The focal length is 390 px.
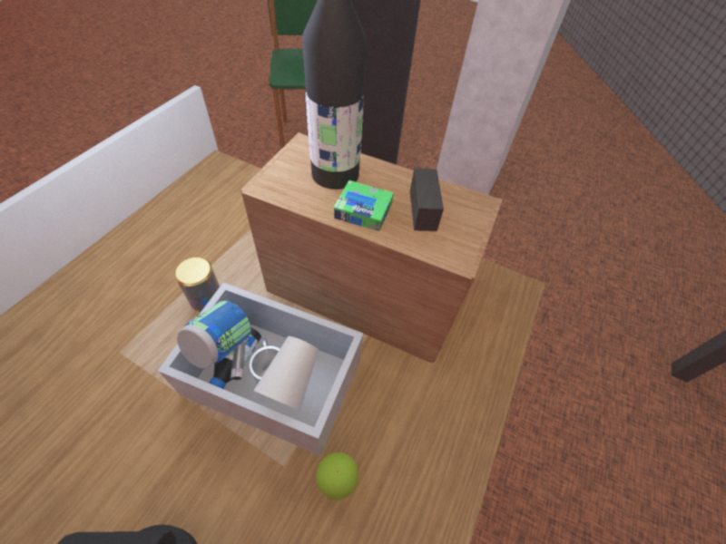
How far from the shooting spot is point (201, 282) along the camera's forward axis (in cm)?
79.7

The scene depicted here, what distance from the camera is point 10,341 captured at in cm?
81.2

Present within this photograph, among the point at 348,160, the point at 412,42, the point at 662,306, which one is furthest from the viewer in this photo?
the point at 662,306

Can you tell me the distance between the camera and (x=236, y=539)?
63.0 cm

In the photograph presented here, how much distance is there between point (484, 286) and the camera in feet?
3.158

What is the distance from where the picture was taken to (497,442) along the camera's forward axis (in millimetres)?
742

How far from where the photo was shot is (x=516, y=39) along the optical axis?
4.830 feet

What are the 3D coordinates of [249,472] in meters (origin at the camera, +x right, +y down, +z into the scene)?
(-0.200, 0.354, 0.688)

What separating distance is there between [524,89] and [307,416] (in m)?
1.518

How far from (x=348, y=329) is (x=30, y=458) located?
23.56 inches

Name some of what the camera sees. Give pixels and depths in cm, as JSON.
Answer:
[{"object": "cup", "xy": [289, 373], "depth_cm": 64.2}, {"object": "can", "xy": [197, 282], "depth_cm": 79.4}, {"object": "block", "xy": [426, 199], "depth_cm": 61.1}, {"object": "jar", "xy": [213, 335], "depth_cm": 65.6}]

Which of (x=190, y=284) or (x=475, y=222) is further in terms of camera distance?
(x=190, y=284)

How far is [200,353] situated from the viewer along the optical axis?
2.173 feet

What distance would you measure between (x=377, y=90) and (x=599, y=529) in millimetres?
1998

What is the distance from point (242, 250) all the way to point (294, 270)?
0.261 meters

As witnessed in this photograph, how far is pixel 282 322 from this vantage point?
792 millimetres

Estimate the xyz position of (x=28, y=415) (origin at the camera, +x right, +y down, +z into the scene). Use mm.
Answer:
(-621, 267, 726)

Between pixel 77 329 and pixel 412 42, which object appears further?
pixel 412 42
